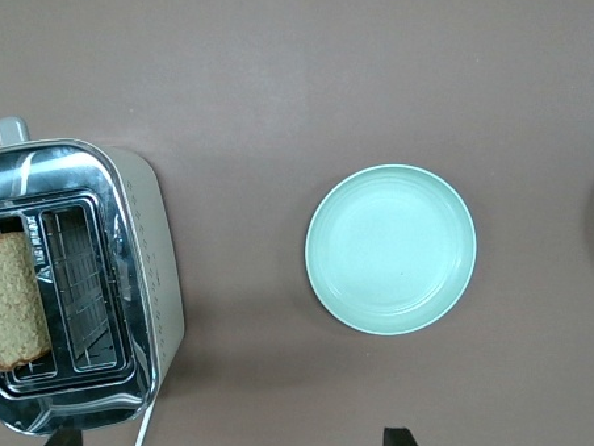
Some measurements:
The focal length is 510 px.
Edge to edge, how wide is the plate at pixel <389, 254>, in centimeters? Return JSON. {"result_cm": 19.9}
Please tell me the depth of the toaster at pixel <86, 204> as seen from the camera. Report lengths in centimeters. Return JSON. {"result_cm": 41.2}
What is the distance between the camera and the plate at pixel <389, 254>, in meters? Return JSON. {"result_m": 0.605}
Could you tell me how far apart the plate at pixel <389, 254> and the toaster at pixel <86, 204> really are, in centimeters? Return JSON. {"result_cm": 35.3}
